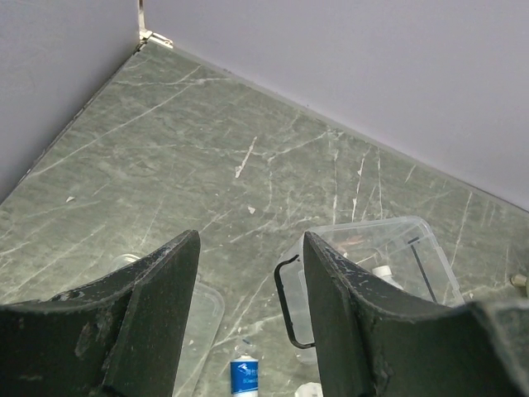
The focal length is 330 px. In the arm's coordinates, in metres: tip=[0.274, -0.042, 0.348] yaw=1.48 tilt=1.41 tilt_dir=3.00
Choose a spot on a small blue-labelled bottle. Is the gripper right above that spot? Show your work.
Small blue-labelled bottle: at (245, 365)
Where the gripper would land: (186, 336)
Gap right in the picture ≈ 0.074 m
Gap up in the picture ≈ -0.035 m
Picture right, in the arm's axes = (cos(yaw), sin(yaw)) = (cos(1.48), sin(1.48)) = (0.091, 0.996)
Picture up, in the arm's axes = (-sin(yaw), cos(yaw)) = (-0.996, 0.091)
Move = gap right * picture right + gap up * picture up = 0.074 * (0.091, 0.996) + (-0.035) * (-0.996, 0.091) = (0.042, 0.071) m
New position = tip + move = (0.274, -0.042) + (0.042, 0.071) = (0.316, 0.029) m
Length of the move = sqrt(0.042^2 + 0.071^2) = 0.082 m
Lined up (within 0.02 m)? 0.082 >= 0.02, so no
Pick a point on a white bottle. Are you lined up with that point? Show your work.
White bottle: at (384, 269)
Where the gripper would land: (186, 336)
Gap right in the picture ≈ 0.297 m
Gap up in the picture ≈ 0.111 m
Picture right, in the arm's axes = (cos(yaw), sin(yaw)) = (cos(1.48), sin(1.48)) = (0.091, 0.996)
Picture up, in the arm's axes = (-sin(yaw), cos(yaw)) = (-0.996, 0.091)
Move = gap right * picture right + gap up * picture up = 0.297 * (0.091, 0.996) + 0.111 * (-0.996, 0.091) = (-0.084, 0.306) m
New position = tip + move = (0.274, -0.042) + (-0.084, 0.306) = (0.190, 0.264) m
Length of the move = sqrt((-0.084)^2 + 0.306^2) = 0.317 m
Lined up (within 0.02 m)? 0.317 >= 0.02, so no
